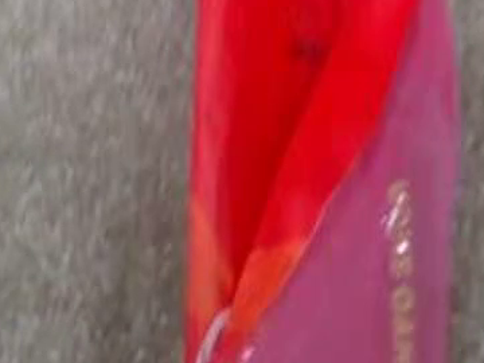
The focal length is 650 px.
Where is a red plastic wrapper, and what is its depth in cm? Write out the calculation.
Pixel: (326, 79)
Edges: (190, 182), (454, 190)
Size in the image = √((454 − 190)² + (190 − 182)²) = 264 px
Actual size ≈ 5.8 cm
Depth = focal length × actual size ÷ size in the image = 650 × 5.8 ÷ 264 = 14.3 cm
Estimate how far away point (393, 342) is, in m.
0.129
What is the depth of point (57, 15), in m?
0.210
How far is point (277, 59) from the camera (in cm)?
14.5
